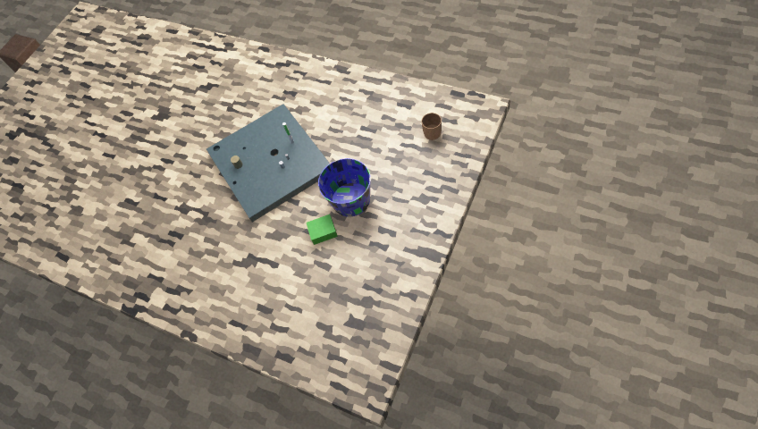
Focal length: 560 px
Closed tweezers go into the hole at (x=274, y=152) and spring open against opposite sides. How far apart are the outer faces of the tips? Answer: 17 mm
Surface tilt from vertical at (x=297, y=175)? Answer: 90°
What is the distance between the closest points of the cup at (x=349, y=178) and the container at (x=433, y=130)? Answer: 142 mm
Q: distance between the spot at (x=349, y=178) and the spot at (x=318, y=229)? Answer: 114 mm
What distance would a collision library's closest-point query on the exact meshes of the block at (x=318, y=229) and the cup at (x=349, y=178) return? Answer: 12 mm
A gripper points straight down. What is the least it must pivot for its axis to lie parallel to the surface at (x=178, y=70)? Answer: 90°
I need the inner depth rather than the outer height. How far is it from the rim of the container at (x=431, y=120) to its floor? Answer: 32 mm
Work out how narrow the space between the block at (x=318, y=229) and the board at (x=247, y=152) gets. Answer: 74 mm
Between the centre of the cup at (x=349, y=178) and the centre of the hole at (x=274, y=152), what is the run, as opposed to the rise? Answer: 183 mm
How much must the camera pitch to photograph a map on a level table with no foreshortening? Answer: 30°
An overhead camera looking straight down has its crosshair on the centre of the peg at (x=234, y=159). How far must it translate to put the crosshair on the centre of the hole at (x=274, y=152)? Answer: 72 mm
